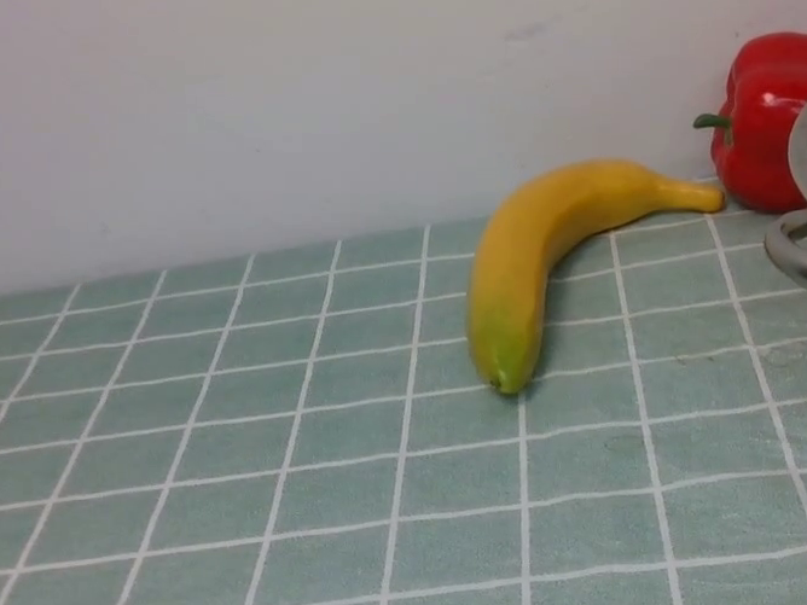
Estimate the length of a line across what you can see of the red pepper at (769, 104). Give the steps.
True span ≈ 7.7 cm
Edge pixels: (737, 199), (795, 33)
Span in the image = √((795 − 737)² + (199 − 33)²) = 176 px
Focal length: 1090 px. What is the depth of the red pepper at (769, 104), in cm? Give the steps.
Depth = focal length × true span / span in the image = 1090 × 7.7 / 176 = 47.7 cm
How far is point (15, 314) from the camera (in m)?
0.547
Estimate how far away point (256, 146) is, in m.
0.530
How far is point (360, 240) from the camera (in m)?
0.558
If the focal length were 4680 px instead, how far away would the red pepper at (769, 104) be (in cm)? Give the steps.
Depth = focal length × true span / span in the image = 4680 × 7.7 / 176 = 204.8 cm
